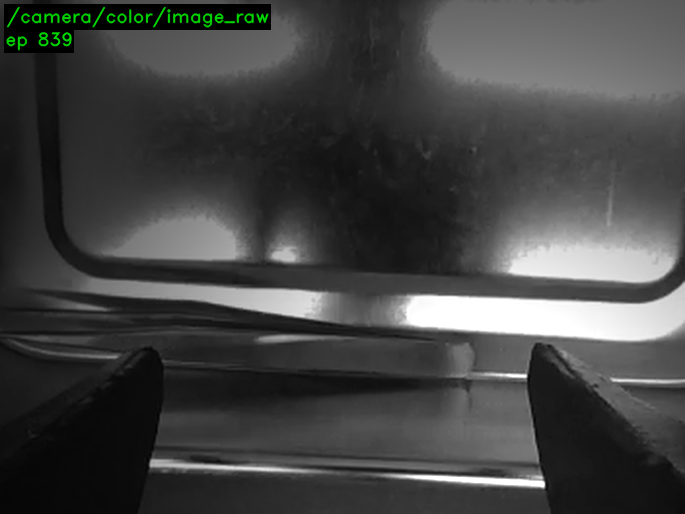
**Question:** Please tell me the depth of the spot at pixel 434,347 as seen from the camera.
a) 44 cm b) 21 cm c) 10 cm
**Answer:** b) 21 cm

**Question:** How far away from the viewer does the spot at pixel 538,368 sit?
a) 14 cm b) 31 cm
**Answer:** a) 14 cm

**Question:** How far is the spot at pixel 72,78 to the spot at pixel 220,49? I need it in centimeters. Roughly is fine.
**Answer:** 4 cm.

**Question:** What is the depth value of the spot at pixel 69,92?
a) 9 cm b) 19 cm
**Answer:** b) 19 cm

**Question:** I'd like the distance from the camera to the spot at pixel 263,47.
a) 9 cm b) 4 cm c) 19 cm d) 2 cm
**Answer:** c) 19 cm

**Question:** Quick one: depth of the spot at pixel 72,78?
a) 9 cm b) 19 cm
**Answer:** b) 19 cm

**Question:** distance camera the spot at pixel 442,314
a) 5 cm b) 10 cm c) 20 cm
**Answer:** c) 20 cm

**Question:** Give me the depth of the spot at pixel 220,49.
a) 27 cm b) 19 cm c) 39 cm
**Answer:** b) 19 cm

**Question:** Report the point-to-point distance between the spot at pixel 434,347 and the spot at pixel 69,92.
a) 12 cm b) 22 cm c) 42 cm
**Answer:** a) 12 cm

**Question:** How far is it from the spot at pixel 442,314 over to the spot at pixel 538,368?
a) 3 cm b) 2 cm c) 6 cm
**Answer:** c) 6 cm

